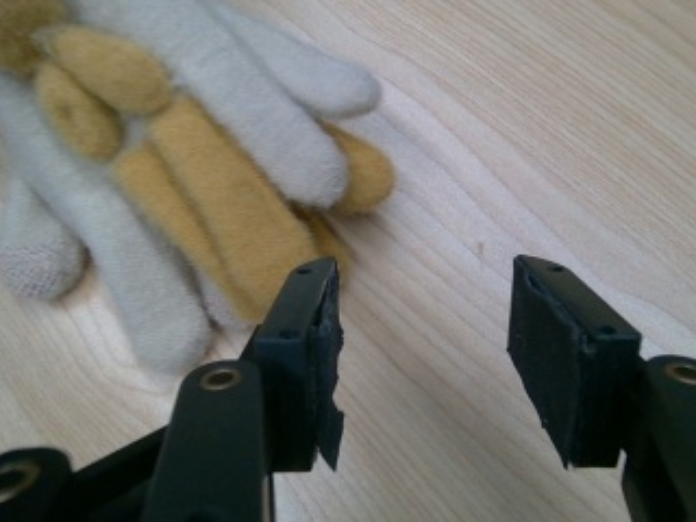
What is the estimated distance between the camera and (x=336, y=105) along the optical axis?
14.2 centimetres

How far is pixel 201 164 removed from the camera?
0.138m

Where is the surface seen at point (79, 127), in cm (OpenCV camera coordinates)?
(-7.8, -3.9, 14.4)

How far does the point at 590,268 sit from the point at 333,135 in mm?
96

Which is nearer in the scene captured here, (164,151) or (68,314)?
(164,151)

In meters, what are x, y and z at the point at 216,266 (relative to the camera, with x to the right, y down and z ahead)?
(-0.038, 0.002, 0.143)

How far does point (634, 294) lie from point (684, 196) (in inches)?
1.68

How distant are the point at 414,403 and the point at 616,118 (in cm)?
12.8

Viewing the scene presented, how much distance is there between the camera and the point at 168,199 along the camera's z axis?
0.142 m

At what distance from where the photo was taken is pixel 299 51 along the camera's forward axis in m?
0.147

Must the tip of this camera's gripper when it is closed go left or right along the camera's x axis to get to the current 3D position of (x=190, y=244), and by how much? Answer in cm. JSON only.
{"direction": "left", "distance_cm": 6.4}

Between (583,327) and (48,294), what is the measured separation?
0.161m

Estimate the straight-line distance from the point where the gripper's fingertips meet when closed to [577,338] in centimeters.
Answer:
4.8

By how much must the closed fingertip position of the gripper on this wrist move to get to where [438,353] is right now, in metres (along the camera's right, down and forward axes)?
(0.010, 0.023, 0.036)

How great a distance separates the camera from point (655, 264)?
15.1cm

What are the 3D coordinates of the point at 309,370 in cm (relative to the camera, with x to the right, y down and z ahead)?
(-0.5, 1.6, 7.1)

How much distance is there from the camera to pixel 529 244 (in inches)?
6.14

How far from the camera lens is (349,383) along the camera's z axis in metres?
0.146

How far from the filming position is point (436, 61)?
18.2 centimetres

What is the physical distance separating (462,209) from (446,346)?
48mm

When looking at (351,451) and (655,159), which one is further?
(655,159)

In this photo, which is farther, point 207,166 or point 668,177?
point 668,177

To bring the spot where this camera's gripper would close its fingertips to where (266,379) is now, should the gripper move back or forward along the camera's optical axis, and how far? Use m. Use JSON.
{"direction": "back", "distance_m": 0.041}

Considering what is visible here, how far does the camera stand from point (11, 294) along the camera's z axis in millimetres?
165
